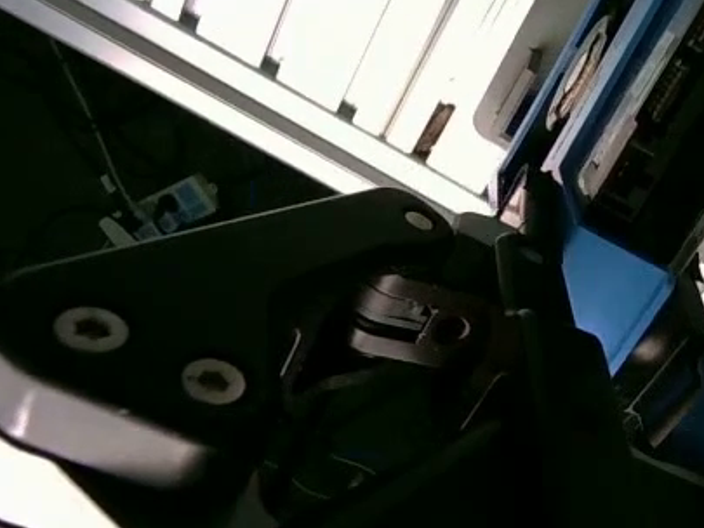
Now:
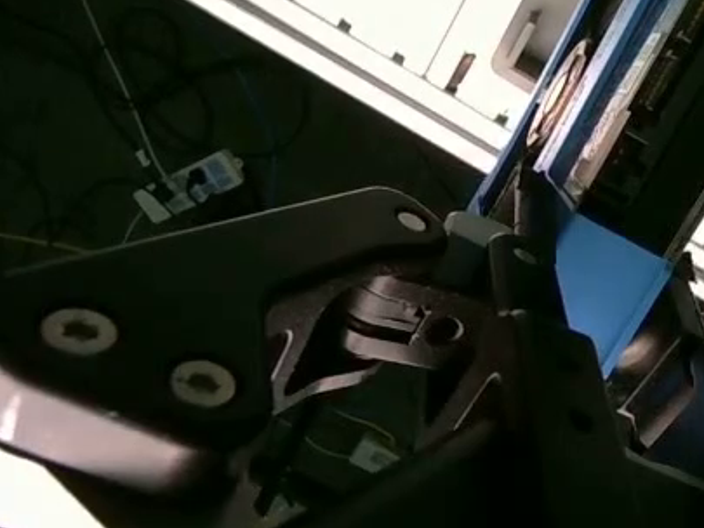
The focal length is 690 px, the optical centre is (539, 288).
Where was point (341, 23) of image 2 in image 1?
[265, 65]
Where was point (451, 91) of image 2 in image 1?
[420, 155]
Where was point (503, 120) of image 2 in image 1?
[485, 195]
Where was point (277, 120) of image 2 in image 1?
hidden
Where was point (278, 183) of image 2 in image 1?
[257, 211]
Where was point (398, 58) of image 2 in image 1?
[347, 110]
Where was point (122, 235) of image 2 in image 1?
hidden
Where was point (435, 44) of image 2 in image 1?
[397, 93]
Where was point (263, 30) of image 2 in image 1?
[156, 75]
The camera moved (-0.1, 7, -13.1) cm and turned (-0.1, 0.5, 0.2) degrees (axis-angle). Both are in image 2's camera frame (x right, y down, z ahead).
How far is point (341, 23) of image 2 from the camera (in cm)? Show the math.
In image 1: (265, 65)
Lens distortion: small
With the camera's turn undone = (265, 65) rotated by (0.1, -0.5, -0.2) degrees = (257, 64)
Disparity in x = 257 - 341 = -84 px
Pixels from centre = 257 - 539 = -282 px
Depth = (focal length * move right - pixels from centre * move ahead) / disparity = (690 * (-0.1) - (-282) * (-13.1)) / (-84) = (-69 - 3694.2) / (-84) = -3763.2 / (-84) = 44.8 cm
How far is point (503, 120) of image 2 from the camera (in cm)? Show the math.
In image 1: (485, 195)
Lens distortion: small
With the camera's turn undone = (485, 195) rotated by (0.1, -0.5, -0.2) degrees = (479, 194)
Disparity in y = 194 - 120 = 74 px
Pixels from centre = 194 - 288 = -94 px
Depth = (focal length * move down - pixels from centre * move ahead) / disparity = (690 * 7 - (-94) * (-13.1)) / 74 = (4830 - 1231.4) / 74 = 3598.6 / 74 = 48.6 cm
